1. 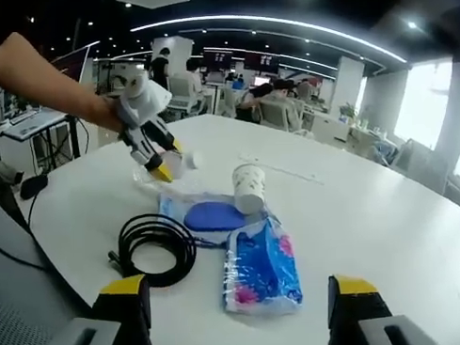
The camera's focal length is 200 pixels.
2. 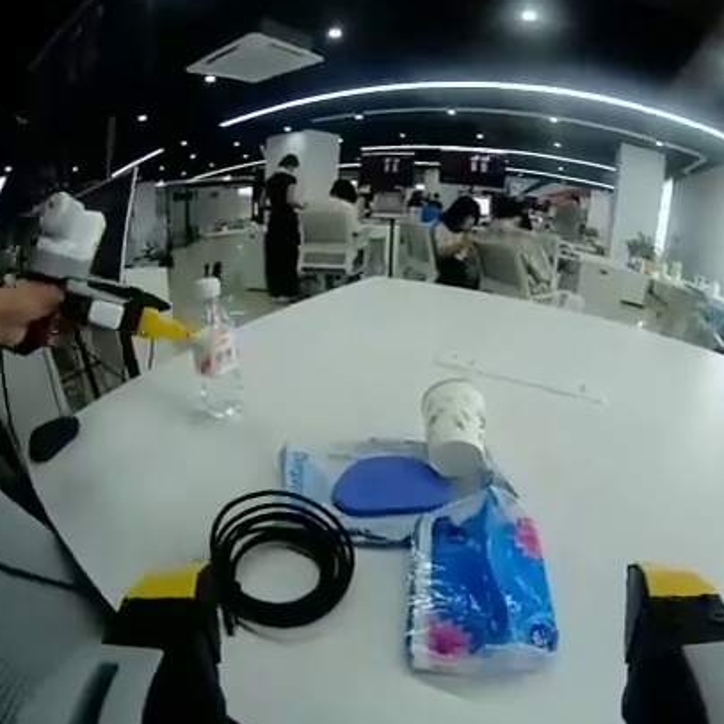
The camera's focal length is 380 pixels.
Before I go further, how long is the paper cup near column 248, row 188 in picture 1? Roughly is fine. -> 10 centimeters
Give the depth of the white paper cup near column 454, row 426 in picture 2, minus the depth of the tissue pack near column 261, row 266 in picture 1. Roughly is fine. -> 10 centimeters
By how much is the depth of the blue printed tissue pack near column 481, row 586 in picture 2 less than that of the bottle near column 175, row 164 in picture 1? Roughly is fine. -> 12 centimeters
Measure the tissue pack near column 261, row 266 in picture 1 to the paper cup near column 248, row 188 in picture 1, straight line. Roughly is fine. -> 15 centimeters
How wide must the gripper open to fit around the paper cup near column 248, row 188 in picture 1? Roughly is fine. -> 6 centimeters
